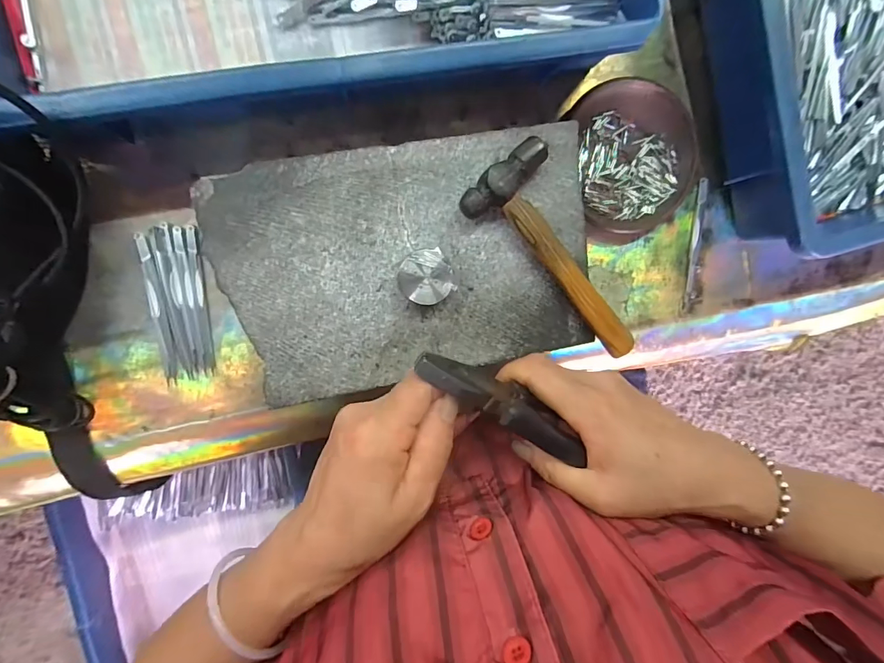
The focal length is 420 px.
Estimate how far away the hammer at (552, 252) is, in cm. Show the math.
Opposite edges: (466, 190), (633, 348)
Real size across the line of sight ≈ 15.2 cm
Size in pixels = √((633 − 466)² + (348 − 190)²) = 230 px
Distance from the camera = focal length × real size / size in pixels = 420 × 15.2 / 230 = 27.8 cm
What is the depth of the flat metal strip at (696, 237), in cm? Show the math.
Opposite edges: (702, 177), (691, 311)
Real size across the line of sight ≈ 11.5 cm
Size in pixels = √((702 − 691)² + (311 − 177)²) = 134 px
Distance from the camera = focal length × real size / size in pixels = 420 × 11.5 / 134 = 36.0 cm
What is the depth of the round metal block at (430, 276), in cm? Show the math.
Opposite edges: (411, 253), (440, 302)
Real size across the line of sight ≈ 3.6 cm
Size in pixels = √((440 − 411)² + (302 − 253)²) = 57 px
Distance from the camera = focal length × real size / size in pixels = 420 × 3.6 / 57 = 26.5 cm
